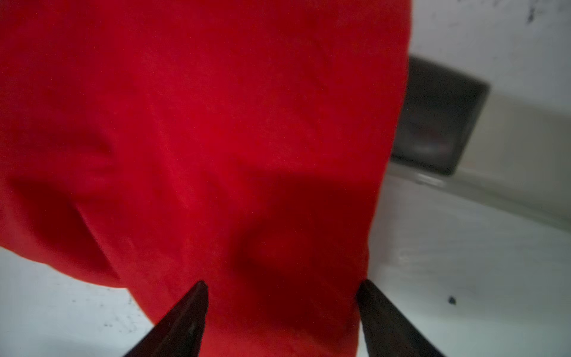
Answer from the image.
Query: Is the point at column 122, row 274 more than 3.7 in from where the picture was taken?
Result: yes
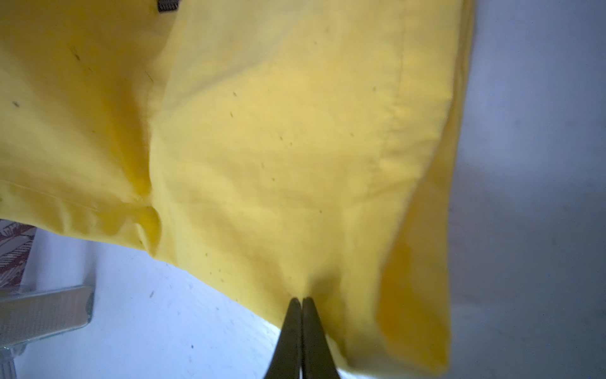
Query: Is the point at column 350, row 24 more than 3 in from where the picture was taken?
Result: yes
